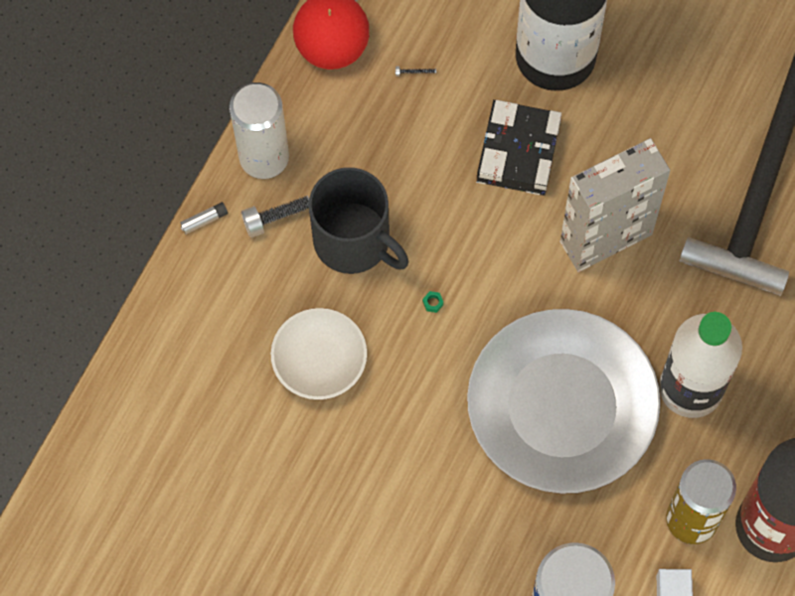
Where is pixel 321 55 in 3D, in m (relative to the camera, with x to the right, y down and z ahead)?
(-0.080, -0.256, 2.305)

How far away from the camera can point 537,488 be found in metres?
2.179

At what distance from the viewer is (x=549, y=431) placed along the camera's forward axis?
7.272 feet

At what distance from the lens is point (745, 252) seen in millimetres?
2259

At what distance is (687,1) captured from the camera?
238.3cm

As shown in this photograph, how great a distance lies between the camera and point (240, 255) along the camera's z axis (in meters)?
2.287

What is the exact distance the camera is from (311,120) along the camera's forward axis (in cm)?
233.9

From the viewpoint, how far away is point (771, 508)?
2.020 m

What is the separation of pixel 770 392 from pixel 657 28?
0.425 meters

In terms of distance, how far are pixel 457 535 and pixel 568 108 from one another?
19.01 inches

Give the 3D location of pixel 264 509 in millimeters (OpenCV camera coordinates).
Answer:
(-133, 212, 2196)

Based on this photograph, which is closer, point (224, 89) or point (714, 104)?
point (714, 104)

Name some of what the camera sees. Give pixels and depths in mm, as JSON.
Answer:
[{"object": "can", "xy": [259, 130], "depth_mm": 2195}, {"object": "bolt", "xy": [270, 215], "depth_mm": 2281}]

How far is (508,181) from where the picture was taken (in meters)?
2.291

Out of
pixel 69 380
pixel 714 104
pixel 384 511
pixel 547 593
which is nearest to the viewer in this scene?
pixel 547 593

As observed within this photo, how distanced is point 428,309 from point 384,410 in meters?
0.116

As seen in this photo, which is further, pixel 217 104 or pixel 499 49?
pixel 217 104

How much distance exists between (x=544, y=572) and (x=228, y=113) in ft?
3.926
